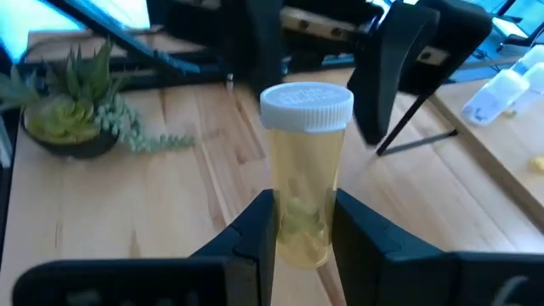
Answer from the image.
Taking depth into account, what's the distance between the spot at pixel (434,204) and the spot at pixel (325,15)? Answer: 38.6 cm
Depth estimate for the pale yellow medicine bottle @ (304,174), please. Answer: 8.4 cm
The spot at pixel (205,189) — depth? Answer: 37.1 cm
Which of the spot at pixel (135,159) or the spot at pixel (331,203) is the shorter distance from the camera? Answer: the spot at pixel (331,203)
What is the distance between the pale yellow medicine bottle @ (304,174) and the spot at pixel (489,235), measured point to point? Answer: 47.4 cm
What's the depth of the spot at pixel (165,48) in this frame? Answer: 51.6 cm
